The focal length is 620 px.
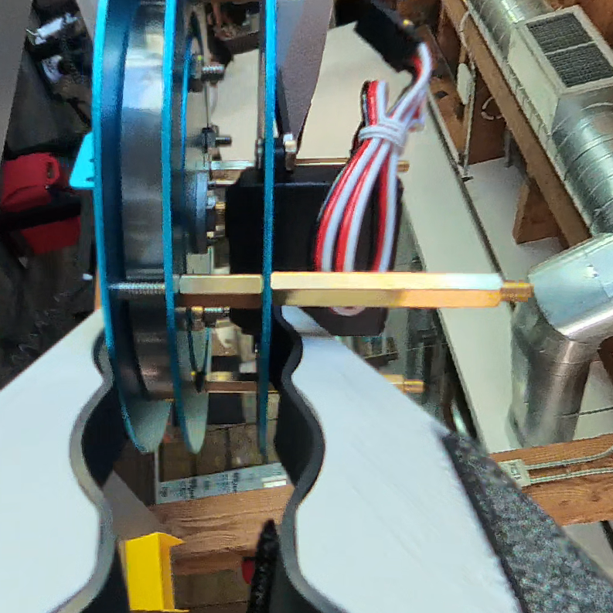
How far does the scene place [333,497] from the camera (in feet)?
0.270

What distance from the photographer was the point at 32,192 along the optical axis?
2.896 m

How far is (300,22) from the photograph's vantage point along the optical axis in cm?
17.5

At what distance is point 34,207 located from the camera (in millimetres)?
2773

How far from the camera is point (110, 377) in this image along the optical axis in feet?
0.336

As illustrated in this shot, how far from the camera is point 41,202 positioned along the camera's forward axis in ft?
9.582
